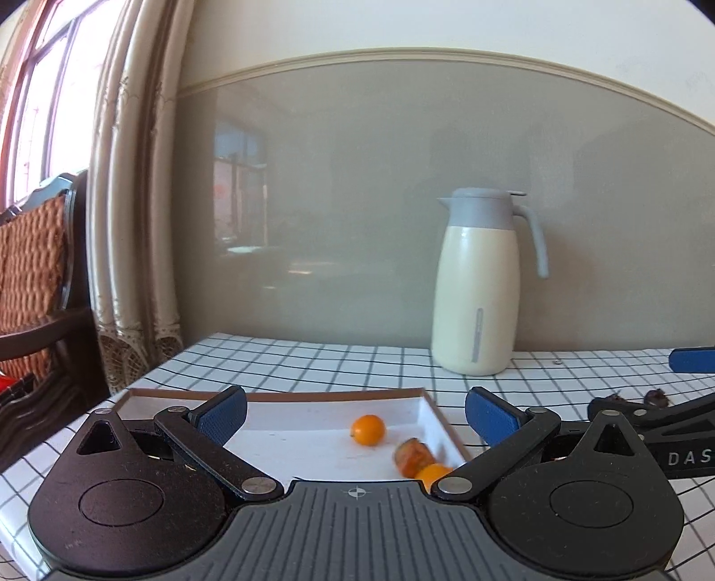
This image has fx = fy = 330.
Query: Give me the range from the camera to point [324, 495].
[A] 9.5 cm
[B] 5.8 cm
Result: [B]
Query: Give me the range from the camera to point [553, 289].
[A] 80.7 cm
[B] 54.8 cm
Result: [B]
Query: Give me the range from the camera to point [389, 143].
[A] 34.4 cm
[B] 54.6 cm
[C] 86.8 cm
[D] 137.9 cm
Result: [B]
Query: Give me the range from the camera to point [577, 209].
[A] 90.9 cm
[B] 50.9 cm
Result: [B]
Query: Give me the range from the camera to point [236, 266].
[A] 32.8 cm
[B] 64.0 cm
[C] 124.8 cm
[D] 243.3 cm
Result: [B]
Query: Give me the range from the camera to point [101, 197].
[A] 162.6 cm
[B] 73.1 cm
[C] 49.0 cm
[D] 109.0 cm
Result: [C]
